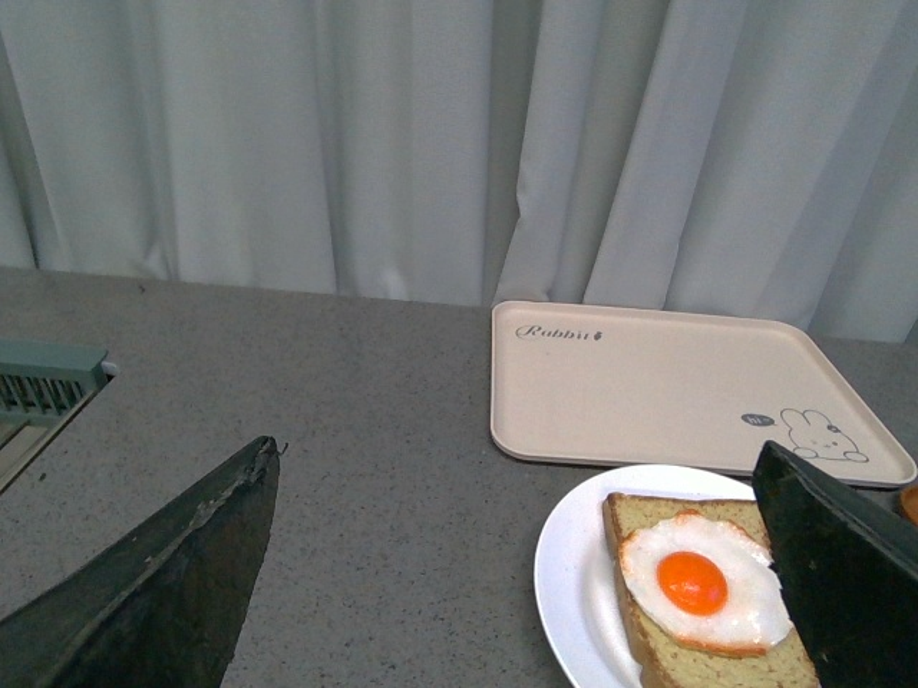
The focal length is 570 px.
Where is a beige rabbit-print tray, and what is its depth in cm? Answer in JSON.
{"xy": [600, 386], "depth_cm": 58.4}
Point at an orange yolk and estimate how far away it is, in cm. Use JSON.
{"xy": [690, 579], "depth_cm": 35.6}
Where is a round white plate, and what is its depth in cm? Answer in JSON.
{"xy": [575, 586], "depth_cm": 36.7}
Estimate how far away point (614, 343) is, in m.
0.656
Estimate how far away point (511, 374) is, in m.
0.591
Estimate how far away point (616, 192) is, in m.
0.608
